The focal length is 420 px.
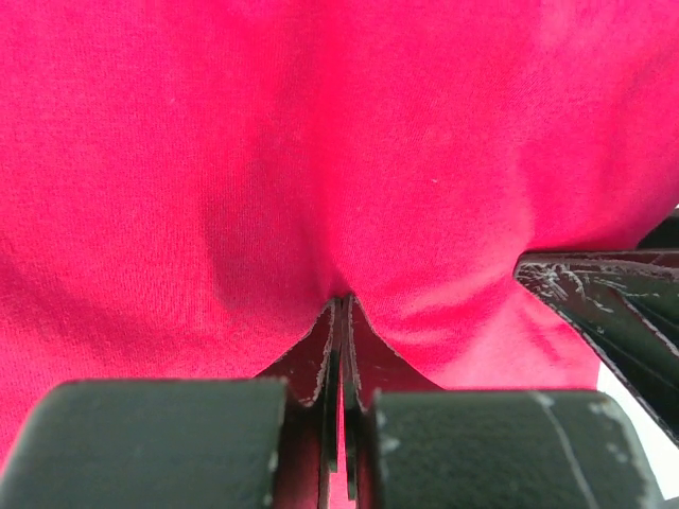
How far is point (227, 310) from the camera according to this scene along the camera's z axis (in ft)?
0.43

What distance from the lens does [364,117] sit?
0.390 feet

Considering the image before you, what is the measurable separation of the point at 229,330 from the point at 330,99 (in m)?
0.08

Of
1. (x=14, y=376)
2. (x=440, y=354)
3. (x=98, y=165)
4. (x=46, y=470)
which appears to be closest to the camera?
(x=46, y=470)

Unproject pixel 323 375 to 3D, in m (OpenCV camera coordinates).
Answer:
(-0.004, 0.023, 0.080)

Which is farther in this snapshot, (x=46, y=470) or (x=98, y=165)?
(x=98, y=165)

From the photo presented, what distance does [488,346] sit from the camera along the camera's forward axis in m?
0.17

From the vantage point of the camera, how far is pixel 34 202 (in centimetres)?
10.6

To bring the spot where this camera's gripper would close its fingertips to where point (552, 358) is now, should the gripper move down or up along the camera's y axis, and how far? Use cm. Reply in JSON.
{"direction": "down", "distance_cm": 2.6}

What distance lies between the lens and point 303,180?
122 mm

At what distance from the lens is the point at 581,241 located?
154mm

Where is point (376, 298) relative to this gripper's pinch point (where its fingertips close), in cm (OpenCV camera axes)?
(1.2, -0.4, -0.4)

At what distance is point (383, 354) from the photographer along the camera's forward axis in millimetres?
92

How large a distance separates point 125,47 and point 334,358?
88mm

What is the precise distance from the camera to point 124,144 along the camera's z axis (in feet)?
0.35

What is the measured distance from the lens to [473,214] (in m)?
0.14

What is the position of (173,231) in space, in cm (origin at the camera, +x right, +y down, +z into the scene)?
(-4.8, -0.7, 11.6)

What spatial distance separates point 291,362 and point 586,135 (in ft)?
0.39

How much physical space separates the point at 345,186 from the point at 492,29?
0.06m

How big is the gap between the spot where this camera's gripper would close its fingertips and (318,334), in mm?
44

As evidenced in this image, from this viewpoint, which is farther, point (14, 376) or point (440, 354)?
point (440, 354)

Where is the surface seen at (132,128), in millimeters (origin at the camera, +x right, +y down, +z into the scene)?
(-54, -32, 105)

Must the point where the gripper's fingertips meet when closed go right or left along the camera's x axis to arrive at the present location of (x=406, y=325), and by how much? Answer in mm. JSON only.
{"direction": "right", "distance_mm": 24}

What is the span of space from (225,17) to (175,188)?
0.147ft

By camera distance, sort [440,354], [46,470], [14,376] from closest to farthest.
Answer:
1. [46,470]
2. [14,376]
3. [440,354]

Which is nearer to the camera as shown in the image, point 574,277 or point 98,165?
point 98,165

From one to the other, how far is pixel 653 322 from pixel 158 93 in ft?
0.51
